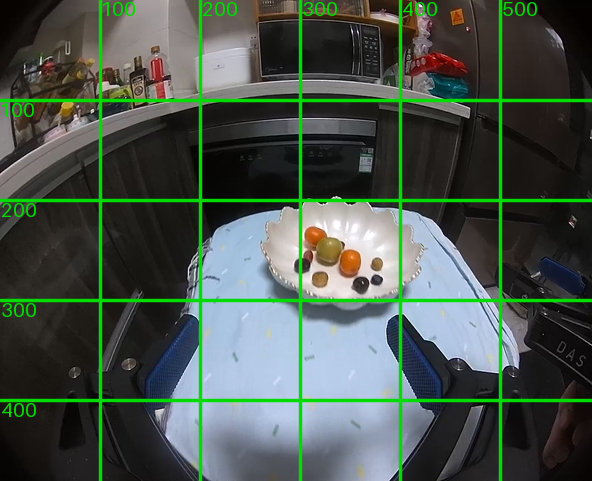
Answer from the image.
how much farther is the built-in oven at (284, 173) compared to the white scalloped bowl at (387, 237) 0.251 m.
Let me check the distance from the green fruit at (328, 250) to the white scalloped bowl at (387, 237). 0.136 m.
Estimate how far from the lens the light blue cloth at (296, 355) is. 0.283 m.
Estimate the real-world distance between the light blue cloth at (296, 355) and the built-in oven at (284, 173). 0.549 m.
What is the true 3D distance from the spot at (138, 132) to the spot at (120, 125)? 0.095 m.
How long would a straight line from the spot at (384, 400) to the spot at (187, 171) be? 0.775 m.
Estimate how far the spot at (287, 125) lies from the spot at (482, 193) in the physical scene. 0.685 m.
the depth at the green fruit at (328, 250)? 0.388 m.
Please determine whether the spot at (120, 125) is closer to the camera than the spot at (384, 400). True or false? False.
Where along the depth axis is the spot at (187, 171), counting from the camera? 0.654 m.
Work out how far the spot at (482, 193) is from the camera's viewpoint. 0.564 m.
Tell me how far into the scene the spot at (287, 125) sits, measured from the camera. 0.577 m.
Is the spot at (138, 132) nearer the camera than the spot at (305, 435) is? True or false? False.
